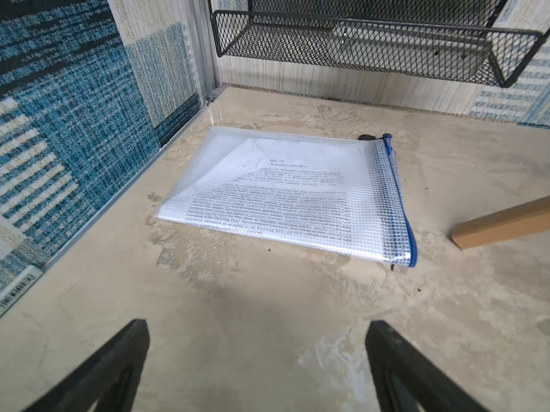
point x=218, y=321 depth value: 166 mm.
lens-to-white sticker at x=15, y=289 distance: 184 mm.
viewer distance to point x=8, y=240: 209 mm.
farther of point x=16, y=220 and point x=451, y=327: Point x=16, y=220.
depth of point x=422, y=242: 210 mm.
point x=347, y=314 z distance from camera: 172 mm.
depth at point x=104, y=367: 65 mm.
